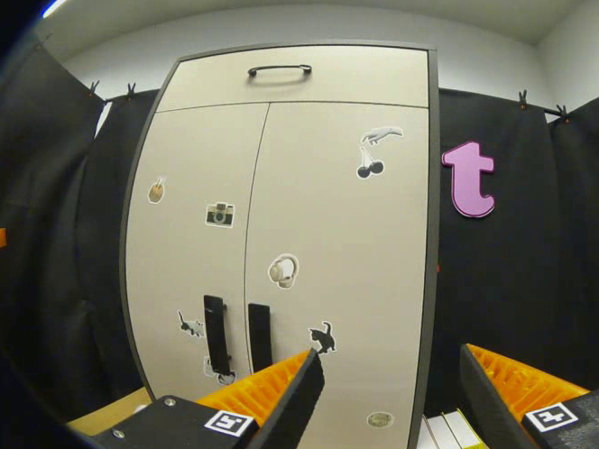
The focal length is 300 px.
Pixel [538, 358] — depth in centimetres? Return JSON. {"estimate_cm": 66.7}
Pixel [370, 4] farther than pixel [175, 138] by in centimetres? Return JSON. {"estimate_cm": 108.4}
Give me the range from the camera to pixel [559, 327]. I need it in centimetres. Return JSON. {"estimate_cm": 65.3}
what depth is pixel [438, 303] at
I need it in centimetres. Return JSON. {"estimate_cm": 79.9}
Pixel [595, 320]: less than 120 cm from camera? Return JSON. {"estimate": true}
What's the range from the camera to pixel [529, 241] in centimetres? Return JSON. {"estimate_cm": 76.0}
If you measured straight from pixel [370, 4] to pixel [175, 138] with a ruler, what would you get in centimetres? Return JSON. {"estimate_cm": 213.8}
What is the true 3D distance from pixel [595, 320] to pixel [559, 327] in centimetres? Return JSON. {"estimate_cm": 14.9}
